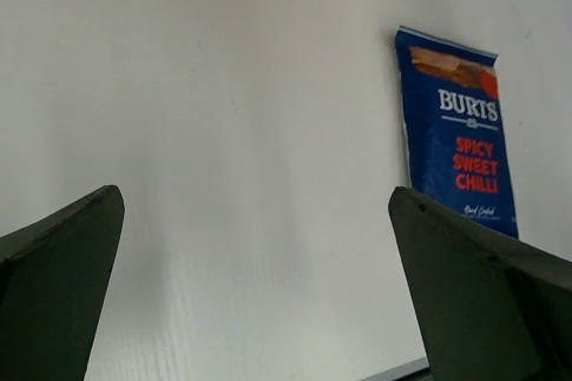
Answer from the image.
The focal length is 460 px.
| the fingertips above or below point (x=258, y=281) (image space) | above |
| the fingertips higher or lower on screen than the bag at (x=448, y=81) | lower |
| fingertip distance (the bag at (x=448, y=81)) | 0.330 meters |
